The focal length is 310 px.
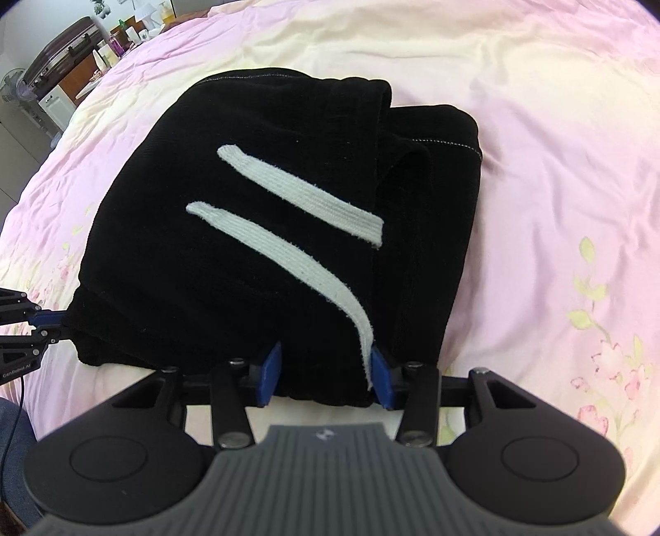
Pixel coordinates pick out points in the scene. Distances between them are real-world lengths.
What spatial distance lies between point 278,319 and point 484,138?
0.761 feet

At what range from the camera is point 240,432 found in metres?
0.060

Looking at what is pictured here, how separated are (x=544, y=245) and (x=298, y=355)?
0.182 m

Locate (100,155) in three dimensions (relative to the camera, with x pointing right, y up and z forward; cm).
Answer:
(-42.1, 22.6, 42.1)

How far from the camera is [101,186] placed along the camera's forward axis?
14.44 inches

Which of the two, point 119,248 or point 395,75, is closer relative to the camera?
point 119,248

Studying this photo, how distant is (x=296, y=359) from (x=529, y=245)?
0.572 ft

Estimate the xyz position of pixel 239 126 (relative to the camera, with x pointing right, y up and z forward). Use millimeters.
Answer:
(-58, 99, 179)

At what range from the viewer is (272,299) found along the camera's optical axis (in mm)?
153

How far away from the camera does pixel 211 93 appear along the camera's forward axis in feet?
0.664

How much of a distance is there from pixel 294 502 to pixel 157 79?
0.756 meters

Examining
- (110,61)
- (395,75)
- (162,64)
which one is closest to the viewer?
(395,75)

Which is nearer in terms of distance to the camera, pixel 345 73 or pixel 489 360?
pixel 489 360

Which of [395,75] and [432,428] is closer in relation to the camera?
[432,428]

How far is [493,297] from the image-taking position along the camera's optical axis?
0.177 metres

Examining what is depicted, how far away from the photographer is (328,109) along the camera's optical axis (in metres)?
0.166

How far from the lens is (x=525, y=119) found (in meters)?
0.224

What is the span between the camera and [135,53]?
1.950ft

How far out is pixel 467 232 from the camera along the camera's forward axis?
0.187 metres

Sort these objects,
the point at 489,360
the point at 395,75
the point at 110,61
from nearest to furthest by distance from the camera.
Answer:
the point at 489,360 < the point at 395,75 < the point at 110,61

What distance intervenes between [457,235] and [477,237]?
0.025 m

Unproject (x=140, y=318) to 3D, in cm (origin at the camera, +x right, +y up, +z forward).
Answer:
(-11.6, -2.6, 16.5)

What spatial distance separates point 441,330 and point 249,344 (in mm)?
100
